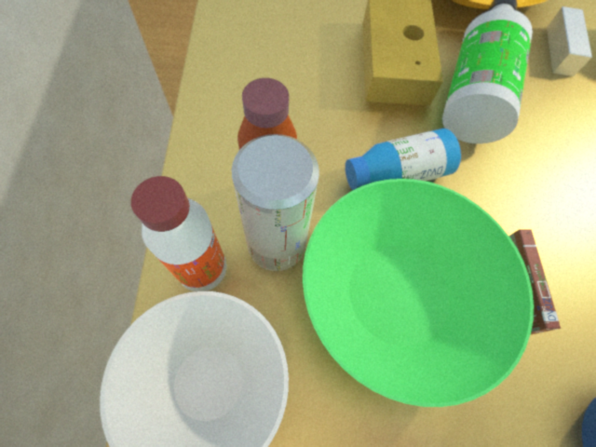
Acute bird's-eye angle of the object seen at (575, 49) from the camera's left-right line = 80 deg
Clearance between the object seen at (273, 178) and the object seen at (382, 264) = 3 millimetres
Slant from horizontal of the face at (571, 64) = 90 deg
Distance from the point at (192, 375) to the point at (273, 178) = 175 millimetres
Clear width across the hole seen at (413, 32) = 24 millimetres
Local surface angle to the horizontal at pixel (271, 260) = 90 deg
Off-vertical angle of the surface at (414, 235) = 49 deg
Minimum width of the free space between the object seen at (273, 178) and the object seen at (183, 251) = 21 millimetres
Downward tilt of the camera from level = 66 deg
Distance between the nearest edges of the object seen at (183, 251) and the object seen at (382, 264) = 66 millimetres
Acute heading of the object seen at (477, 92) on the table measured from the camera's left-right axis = 70 deg
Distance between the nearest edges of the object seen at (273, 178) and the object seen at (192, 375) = 41 millimetres
